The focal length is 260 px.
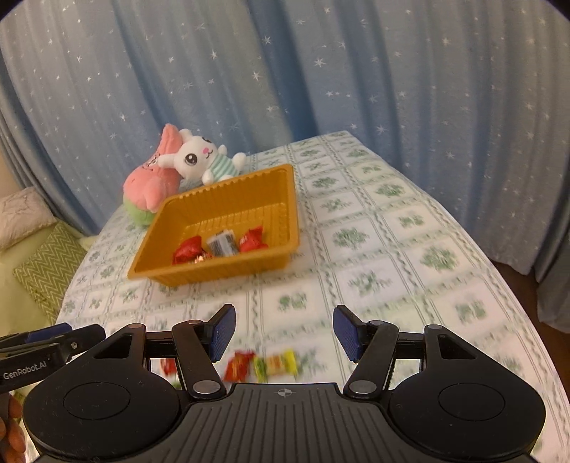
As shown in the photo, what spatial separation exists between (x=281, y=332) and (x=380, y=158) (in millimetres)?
431

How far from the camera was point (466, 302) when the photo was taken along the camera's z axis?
248 mm

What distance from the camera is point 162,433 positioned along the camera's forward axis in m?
0.039

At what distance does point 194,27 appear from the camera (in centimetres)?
56.0

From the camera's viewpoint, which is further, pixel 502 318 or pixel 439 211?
pixel 439 211

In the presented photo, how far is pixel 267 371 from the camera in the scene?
0.831 feet

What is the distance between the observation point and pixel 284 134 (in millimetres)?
711

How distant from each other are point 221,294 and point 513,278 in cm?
133.2

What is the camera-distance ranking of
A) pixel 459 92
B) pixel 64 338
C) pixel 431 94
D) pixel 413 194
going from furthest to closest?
1. pixel 431 94
2. pixel 459 92
3. pixel 413 194
4. pixel 64 338

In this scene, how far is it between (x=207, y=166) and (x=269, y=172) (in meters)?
0.182

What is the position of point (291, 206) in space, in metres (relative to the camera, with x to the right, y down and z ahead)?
(0.010, -0.055, 0.365)

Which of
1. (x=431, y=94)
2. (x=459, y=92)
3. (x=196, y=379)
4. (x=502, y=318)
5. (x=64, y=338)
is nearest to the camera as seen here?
(x=196, y=379)

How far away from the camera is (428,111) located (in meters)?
0.642

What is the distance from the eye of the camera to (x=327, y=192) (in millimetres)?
478

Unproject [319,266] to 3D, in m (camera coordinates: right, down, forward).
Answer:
(0.048, 0.027, 0.358)

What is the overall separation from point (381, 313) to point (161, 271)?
0.289 m

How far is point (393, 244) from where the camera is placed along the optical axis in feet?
1.142

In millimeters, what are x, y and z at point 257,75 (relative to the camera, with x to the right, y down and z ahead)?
(-72, -449, 594)

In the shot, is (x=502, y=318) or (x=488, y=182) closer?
(x=502, y=318)

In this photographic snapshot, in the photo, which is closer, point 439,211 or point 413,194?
point 439,211

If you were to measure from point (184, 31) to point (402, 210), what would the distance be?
0.781 meters

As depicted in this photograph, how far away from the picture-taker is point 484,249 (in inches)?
40.26

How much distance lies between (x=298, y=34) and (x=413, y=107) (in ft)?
1.295
